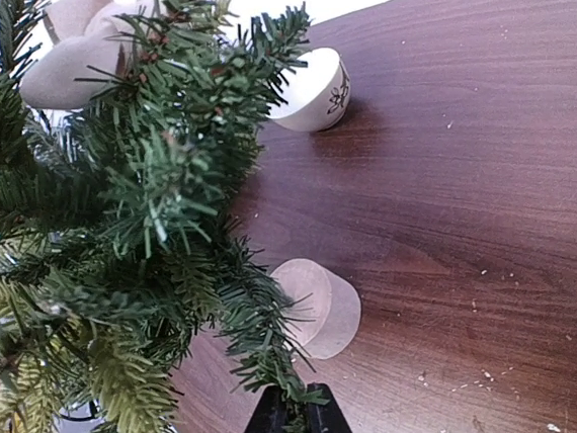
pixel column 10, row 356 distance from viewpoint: 3.0 inches
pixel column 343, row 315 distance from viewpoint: 10.0 inches
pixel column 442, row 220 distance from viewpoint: 10.5 inches
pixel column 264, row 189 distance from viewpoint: 17.6 inches
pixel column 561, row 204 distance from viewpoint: 7.9 inches
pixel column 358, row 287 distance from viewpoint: 11.4 inches
